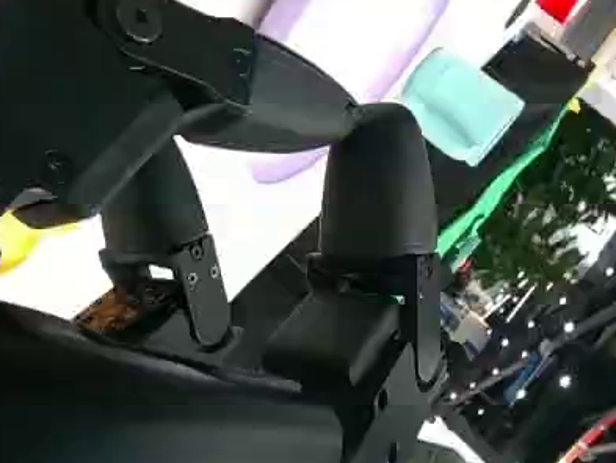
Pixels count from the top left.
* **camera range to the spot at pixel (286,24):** 28.2cm
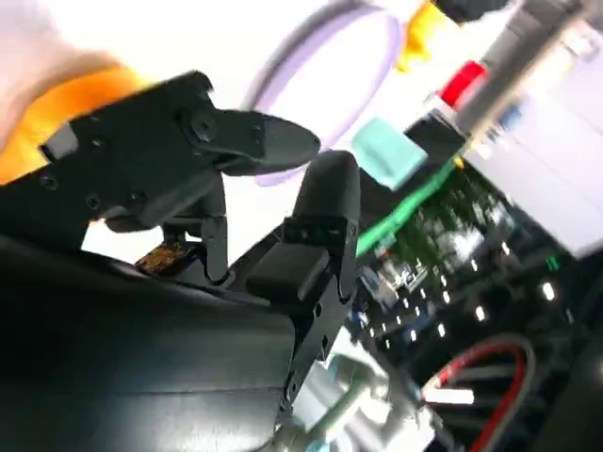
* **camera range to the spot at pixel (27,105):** 16.1cm
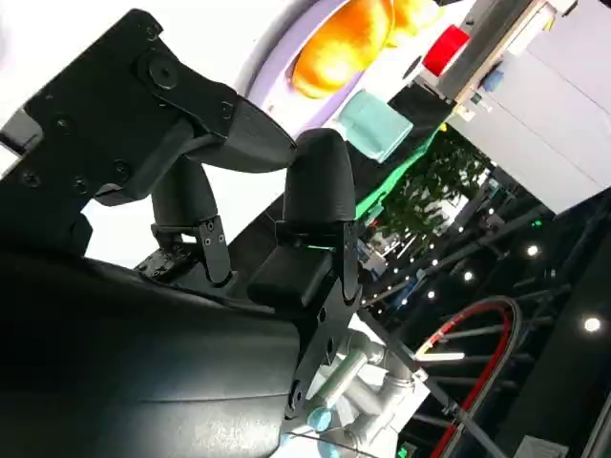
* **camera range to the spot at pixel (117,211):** 29.8cm
